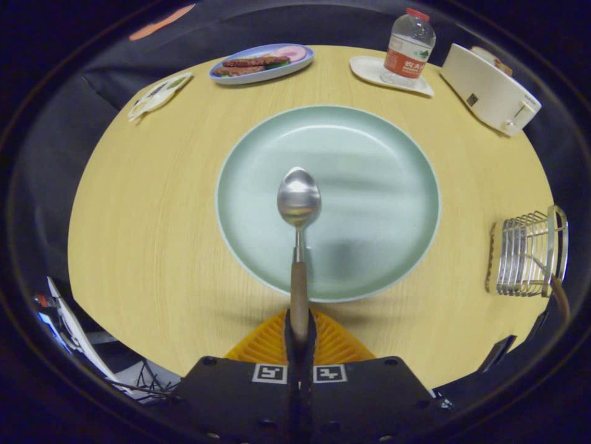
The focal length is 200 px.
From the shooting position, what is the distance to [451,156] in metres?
0.180

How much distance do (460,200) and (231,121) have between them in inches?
12.21

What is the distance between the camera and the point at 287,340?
0.303ft

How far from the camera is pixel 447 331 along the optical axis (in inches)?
5.20

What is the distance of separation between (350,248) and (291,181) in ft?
0.286

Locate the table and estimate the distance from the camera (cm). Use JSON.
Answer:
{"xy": [149, 234], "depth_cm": 20.2}

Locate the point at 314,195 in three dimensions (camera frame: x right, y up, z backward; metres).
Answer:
(0.017, 0.027, -0.175)

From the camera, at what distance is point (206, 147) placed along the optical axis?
221 mm

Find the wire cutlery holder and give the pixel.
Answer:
(528,253)

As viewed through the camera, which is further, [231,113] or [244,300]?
[231,113]

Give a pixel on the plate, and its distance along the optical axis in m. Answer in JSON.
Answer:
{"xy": [383, 185], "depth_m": 0.176}

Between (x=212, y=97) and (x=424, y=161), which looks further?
(x=212, y=97)

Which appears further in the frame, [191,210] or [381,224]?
[191,210]

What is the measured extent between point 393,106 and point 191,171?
0.291 metres

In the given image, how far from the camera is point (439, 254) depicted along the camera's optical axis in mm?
157

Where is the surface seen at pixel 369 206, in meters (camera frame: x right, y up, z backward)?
(0.068, 0.016, -0.174)

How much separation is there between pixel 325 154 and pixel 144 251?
25.6 cm

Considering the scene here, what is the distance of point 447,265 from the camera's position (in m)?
0.153

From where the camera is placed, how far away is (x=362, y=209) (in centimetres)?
17.5

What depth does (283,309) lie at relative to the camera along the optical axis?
0.542 ft

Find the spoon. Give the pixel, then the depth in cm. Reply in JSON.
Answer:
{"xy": [299, 209], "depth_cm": 17.2}
